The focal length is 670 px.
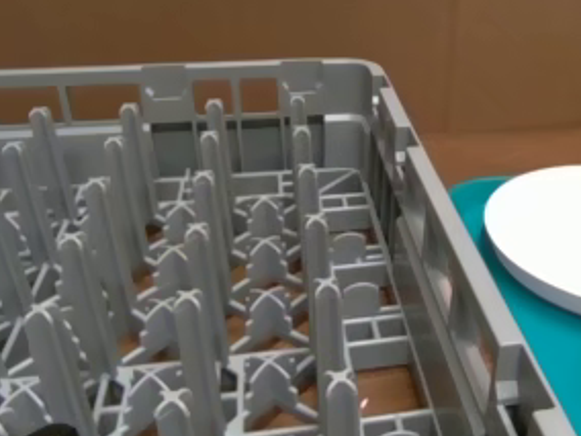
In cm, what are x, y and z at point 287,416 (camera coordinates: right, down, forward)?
(-0.1, 9.3, 31.5)

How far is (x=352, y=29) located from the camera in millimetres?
563

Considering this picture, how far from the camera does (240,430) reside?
0.983 feet

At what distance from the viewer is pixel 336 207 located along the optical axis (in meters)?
0.46

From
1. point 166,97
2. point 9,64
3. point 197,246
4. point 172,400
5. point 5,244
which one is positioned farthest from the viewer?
point 9,64

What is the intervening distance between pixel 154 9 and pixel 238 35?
0.07m

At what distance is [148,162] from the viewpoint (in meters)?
0.47

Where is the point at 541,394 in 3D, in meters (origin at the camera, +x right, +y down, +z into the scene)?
(0.075, 0.053, 0.190)

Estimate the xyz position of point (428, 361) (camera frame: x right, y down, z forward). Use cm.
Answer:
(6.3, 6.5, 29.7)

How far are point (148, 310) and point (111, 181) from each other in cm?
9.4

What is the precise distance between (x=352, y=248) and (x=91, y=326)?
0.15 m

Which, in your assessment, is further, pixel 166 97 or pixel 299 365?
pixel 166 97

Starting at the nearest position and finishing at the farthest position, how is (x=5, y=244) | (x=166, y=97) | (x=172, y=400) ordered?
(x=172, y=400), (x=5, y=244), (x=166, y=97)

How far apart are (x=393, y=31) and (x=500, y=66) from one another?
104mm

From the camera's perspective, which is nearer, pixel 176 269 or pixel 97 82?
pixel 176 269

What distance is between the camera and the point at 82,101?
50.2 cm

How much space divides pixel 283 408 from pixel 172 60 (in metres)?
0.35

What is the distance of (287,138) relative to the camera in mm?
492

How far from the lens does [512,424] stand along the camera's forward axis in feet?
0.67

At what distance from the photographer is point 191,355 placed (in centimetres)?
26.4

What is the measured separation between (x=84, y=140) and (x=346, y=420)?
333mm

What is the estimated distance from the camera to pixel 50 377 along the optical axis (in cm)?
27.6

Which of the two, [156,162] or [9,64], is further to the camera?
[9,64]
